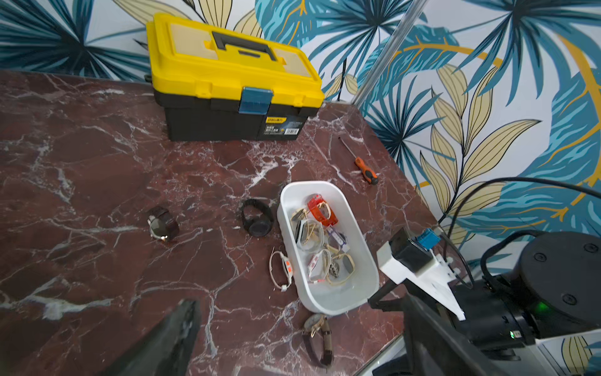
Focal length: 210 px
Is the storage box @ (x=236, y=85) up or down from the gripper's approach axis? up
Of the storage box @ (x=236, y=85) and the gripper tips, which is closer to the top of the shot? the storage box @ (x=236, y=85)
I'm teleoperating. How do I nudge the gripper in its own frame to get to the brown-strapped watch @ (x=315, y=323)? right: 28 millimetres / down: 279 millimetres / forward: 167 millimetres
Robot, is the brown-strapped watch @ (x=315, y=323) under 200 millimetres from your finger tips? no
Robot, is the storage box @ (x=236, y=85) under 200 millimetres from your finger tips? no
